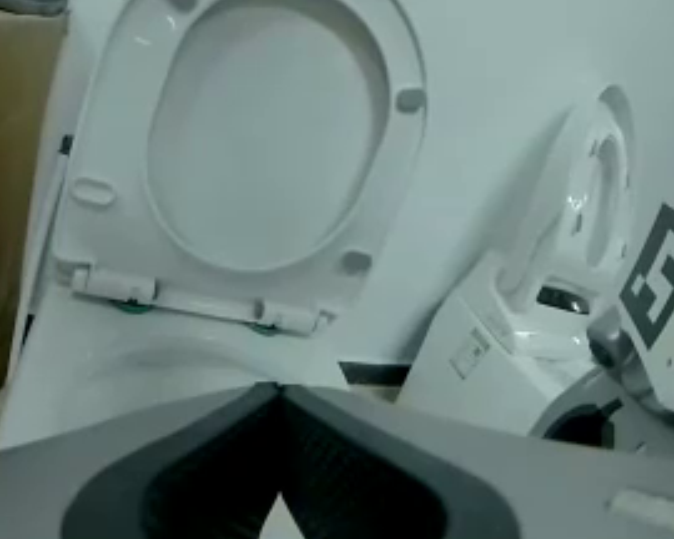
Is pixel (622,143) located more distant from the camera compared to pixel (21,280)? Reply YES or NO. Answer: YES
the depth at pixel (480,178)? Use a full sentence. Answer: Pixel (480,178) has a depth from the camera of 0.784 meters.
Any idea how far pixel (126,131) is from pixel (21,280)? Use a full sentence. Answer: distance from pixel (126,131) to pixel (21,280) is roughly 0.442 meters
